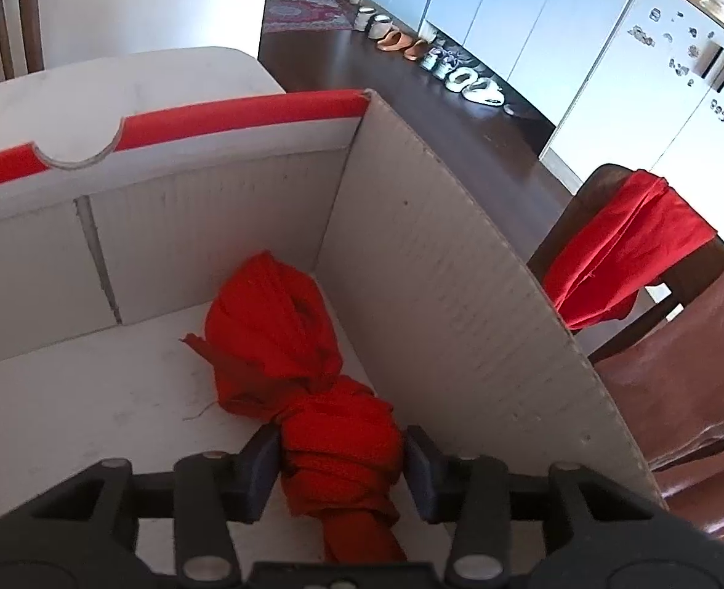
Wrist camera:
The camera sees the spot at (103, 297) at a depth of 15.9 centimeters.
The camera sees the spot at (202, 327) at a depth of 18.9 centimeters.
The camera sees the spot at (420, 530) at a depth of 16.0 centimeters.
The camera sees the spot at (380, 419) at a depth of 13.8 centimeters.
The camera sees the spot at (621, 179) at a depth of 36.8 centimeters.
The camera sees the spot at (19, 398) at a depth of 15.1 centimeters.
